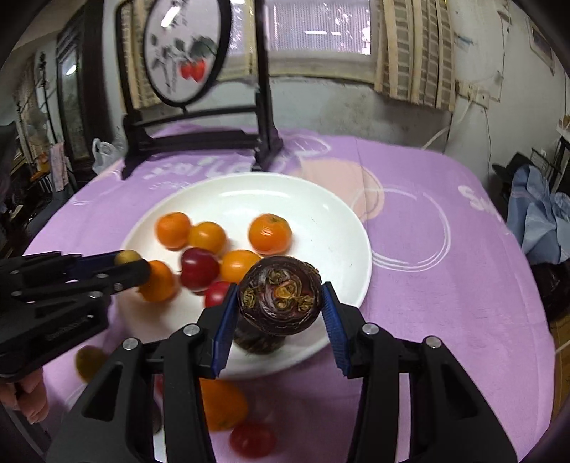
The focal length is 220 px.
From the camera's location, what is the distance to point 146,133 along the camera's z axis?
438mm

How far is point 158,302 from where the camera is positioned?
177 millimetres

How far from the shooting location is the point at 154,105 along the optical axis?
3.122ft

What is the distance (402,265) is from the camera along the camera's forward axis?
0.654ft

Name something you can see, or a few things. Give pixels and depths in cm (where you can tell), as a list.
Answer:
- red tomato (252,438)
- dark purple fruit (280,294): 10.4 cm

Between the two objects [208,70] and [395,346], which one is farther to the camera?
[208,70]

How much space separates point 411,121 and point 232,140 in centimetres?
81.9

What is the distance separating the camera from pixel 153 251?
0.222 metres

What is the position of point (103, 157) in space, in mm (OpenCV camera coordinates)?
(-946, -399, 814)

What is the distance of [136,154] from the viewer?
42.6cm

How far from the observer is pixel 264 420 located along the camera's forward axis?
11.2cm

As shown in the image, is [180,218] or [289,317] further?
[180,218]

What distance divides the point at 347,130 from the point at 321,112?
0.478ft

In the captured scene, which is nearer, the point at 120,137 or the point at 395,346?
the point at 395,346

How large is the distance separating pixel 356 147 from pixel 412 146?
0.665 metres

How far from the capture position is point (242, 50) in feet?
2.323

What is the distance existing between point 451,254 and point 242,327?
0.764 ft

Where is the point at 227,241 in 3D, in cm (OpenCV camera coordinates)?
(-6.0, 1.0, 23.7)
